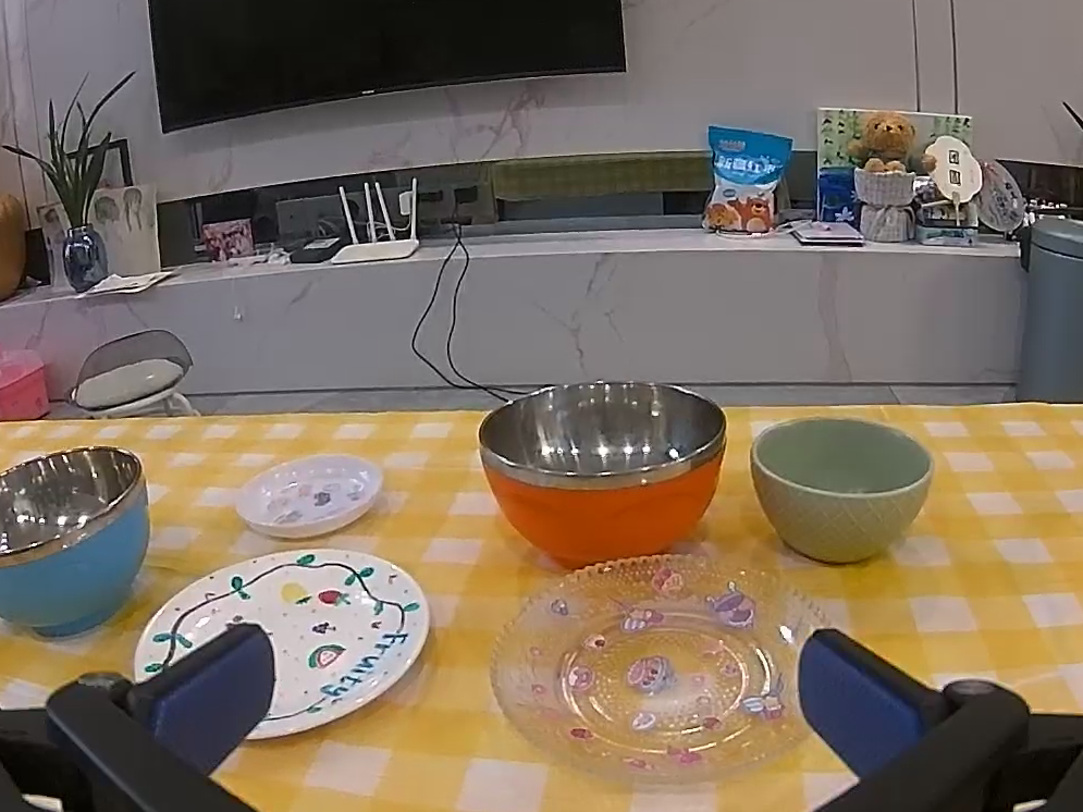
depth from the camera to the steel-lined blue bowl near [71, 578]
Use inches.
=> roughly 13.6 inches
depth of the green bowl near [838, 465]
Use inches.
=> roughly 16.6 inches
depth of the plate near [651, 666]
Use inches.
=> roughly 13.0 inches
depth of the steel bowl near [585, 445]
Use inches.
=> roughly 17.1 inches
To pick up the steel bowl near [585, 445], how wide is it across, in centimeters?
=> roughly 10.6 centimeters
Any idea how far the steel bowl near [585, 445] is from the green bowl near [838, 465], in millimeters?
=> roughly 138 millimeters
